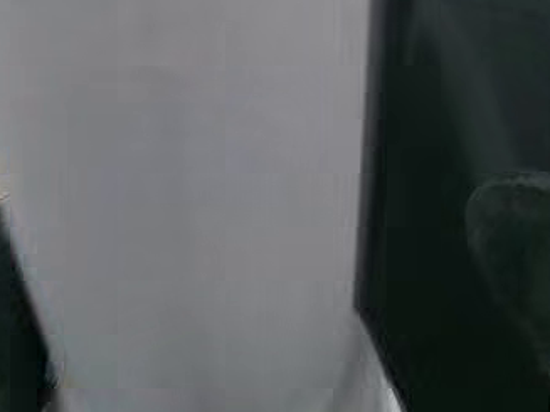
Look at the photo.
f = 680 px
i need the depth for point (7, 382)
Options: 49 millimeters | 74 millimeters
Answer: 74 millimeters
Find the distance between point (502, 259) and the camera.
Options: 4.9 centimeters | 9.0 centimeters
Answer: 9.0 centimeters
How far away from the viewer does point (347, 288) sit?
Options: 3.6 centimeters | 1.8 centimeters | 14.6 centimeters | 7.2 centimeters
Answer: 7.2 centimeters
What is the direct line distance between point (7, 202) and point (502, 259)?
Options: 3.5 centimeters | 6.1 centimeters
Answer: 6.1 centimeters
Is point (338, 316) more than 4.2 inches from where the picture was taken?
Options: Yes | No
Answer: No
